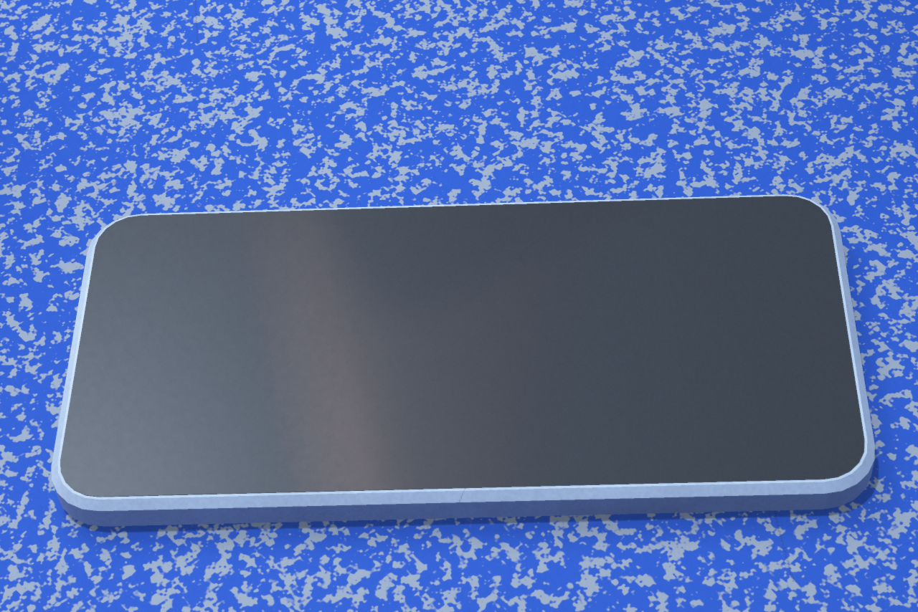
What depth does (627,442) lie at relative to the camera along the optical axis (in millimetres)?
355

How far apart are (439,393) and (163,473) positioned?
0.053 metres

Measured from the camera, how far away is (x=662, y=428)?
35.6 cm

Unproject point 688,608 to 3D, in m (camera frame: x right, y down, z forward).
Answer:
(0.040, 0.053, 0.342)

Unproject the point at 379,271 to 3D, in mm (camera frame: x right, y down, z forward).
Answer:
(-16, -7, 384)

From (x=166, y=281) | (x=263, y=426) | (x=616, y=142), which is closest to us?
(x=263, y=426)

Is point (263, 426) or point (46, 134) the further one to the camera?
point (46, 134)

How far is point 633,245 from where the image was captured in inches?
15.16

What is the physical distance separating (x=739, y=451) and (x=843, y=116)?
3.83 inches

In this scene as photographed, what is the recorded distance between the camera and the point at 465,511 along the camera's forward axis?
0.352 m

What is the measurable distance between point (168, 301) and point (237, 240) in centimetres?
2.0

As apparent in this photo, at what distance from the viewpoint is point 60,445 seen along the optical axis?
0.361m

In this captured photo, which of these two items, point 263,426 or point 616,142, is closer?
point 263,426

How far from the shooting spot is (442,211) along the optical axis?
1.290 ft

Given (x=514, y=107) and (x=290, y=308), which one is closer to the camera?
(x=290, y=308)

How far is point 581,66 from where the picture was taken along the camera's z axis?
430 mm

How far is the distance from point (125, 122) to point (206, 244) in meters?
0.050

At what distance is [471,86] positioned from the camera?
1.403 ft

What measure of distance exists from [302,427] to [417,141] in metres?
0.083

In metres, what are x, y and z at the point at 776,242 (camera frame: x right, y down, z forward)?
(0.062, -0.012, 0.384)

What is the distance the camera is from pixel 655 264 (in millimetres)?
381

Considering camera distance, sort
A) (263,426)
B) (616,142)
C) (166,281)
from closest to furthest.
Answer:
(263,426) < (166,281) < (616,142)

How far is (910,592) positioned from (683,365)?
58 millimetres
